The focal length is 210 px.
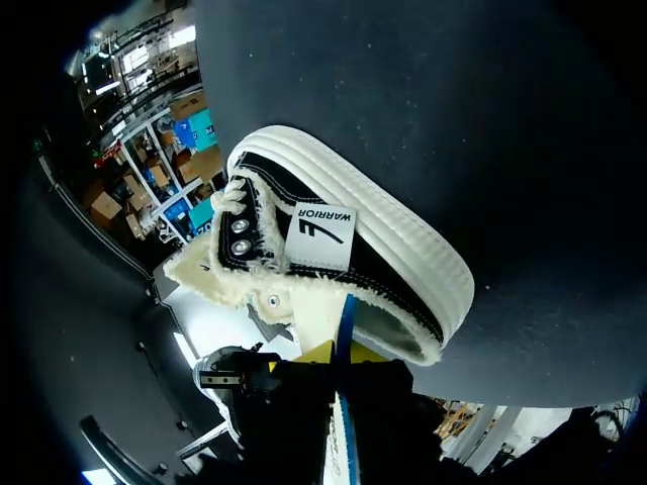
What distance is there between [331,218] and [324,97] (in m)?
0.081

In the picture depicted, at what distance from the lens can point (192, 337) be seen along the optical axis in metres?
2.619

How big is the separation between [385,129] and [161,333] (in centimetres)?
391.7

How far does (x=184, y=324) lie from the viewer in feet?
8.768

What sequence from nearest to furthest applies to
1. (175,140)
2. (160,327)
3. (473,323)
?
(473,323), (175,140), (160,327)

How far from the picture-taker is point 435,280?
9.8cm

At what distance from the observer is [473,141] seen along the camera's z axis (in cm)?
6.3

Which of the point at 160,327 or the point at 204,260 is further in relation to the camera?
the point at 160,327

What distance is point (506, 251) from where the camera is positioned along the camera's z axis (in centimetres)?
7.8

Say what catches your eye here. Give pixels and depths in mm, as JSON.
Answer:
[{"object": "tongue", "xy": [202, 271], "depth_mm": 156}]

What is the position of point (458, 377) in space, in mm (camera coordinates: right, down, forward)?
(135, 133, 180)

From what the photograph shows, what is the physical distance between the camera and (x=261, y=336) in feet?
9.336

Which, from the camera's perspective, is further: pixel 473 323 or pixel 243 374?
pixel 243 374

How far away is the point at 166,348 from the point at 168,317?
52.0cm

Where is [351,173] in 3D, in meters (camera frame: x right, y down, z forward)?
(0.009, -0.054, 0.129)

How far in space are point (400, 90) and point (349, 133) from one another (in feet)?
0.159

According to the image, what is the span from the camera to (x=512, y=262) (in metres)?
0.078

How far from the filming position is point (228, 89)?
18.6 centimetres
